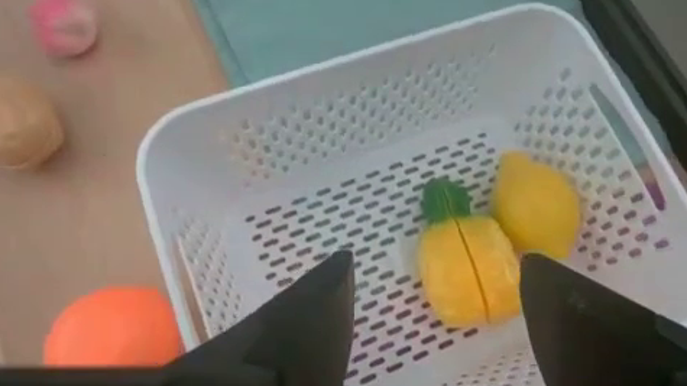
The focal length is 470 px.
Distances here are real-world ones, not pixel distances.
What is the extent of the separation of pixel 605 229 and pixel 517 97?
0.086 metres

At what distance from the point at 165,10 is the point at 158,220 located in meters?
0.187

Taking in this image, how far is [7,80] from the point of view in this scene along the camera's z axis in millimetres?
255

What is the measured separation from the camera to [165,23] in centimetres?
30.1

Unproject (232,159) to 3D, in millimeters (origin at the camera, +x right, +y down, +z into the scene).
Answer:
(-51, -15, 224)

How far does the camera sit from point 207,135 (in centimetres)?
20.2

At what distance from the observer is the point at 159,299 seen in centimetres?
21.1

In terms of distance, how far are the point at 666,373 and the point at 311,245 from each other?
210 mm

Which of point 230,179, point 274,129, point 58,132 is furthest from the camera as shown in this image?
point 58,132

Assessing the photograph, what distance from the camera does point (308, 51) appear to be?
0.294 m

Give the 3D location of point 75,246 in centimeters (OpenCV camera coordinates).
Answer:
(-13.9, 2.8, 25.8)

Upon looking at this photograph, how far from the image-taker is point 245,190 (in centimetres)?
25.2

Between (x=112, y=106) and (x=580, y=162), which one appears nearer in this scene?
(x=580, y=162)

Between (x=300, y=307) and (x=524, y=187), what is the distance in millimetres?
186

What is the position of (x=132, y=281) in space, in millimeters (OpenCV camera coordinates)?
(-109, 46, 253)

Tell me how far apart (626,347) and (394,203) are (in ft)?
0.666

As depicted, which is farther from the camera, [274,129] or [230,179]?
[230,179]

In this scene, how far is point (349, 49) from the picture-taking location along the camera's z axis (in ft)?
0.969

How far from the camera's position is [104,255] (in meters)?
0.257

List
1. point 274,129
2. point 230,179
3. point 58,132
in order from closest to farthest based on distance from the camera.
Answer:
point 274,129
point 230,179
point 58,132

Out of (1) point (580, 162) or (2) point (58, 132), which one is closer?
(1) point (580, 162)

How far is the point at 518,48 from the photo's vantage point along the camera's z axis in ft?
0.754

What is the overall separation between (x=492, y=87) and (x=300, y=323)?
21.7 centimetres
